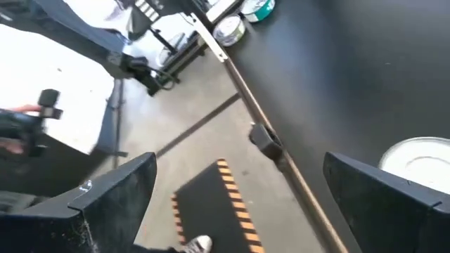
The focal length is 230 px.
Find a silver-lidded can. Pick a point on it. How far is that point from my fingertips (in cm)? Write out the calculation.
Where the fingertips would meet: pixel (247, 165), depth ≈ 10.9 cm
Silver-lidded can: pixel (228, 31), depth ≈ 59.9 cm
Forward = object depth - fingertip depth = 59.9 - 10.9 = 49.0 cm
Right of the fingertips ≈ 0.0 cm
Down from the fingertips ≈ -26.5 cm
Total distance = √(forward² + right² + down²) = √(49.0² + 0.0² + (-26.5)²) = 55.7 cm
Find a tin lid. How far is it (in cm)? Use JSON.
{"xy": [416, 159], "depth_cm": 24.5}
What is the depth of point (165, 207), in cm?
165.3
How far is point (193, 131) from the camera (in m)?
1.848
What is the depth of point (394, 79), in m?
0.329
